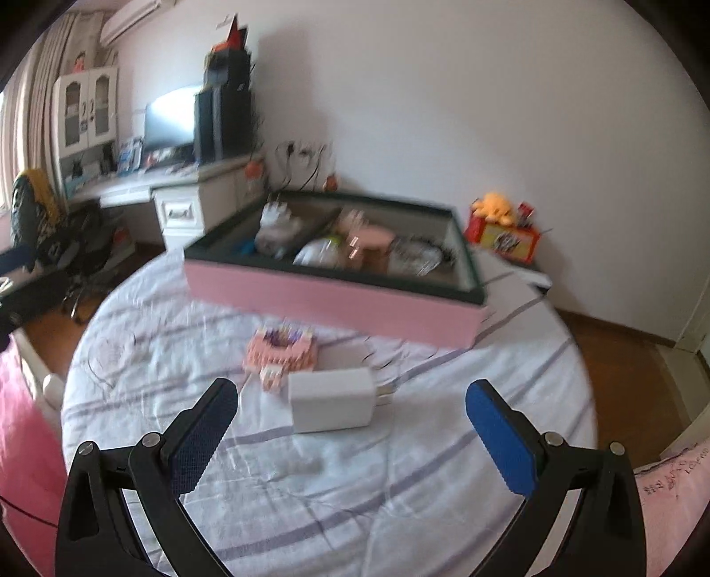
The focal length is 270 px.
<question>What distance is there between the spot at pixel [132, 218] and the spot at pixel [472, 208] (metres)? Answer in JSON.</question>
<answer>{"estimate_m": 2.502}</answer>
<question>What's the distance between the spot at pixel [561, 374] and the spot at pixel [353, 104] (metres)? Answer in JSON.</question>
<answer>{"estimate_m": 1.315}</answer>
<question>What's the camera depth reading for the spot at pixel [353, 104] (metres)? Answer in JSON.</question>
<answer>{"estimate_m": 1.032}</answer>
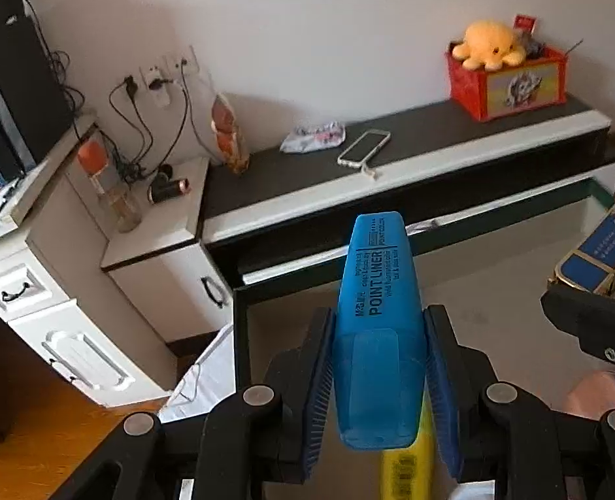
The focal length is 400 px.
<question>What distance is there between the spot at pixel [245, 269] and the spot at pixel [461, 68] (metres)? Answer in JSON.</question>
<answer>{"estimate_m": 0.814}</answer>
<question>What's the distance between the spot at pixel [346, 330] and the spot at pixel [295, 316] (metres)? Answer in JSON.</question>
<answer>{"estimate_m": 0.182}</answer>
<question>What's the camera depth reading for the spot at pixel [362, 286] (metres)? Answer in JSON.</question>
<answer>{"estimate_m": 0.116}</answer>
